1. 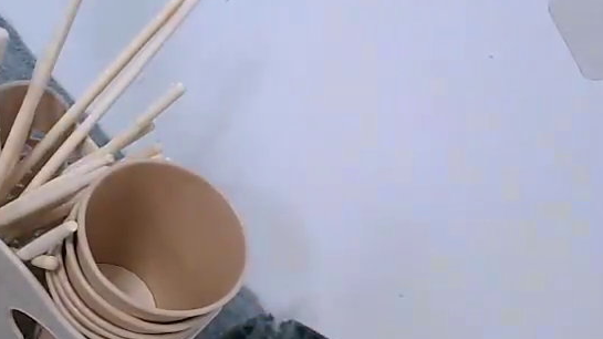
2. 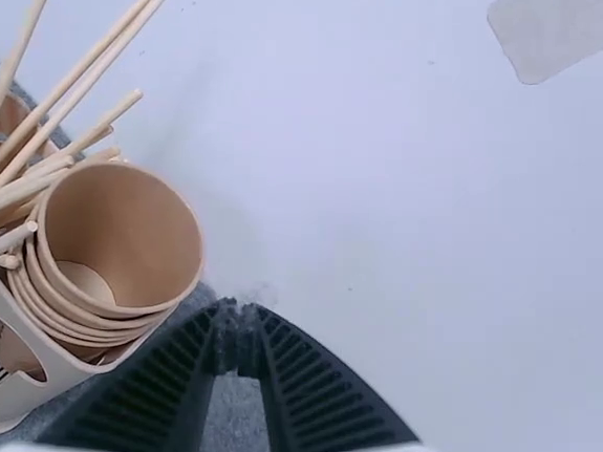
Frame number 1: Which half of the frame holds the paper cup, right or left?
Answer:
left
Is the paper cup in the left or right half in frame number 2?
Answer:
left
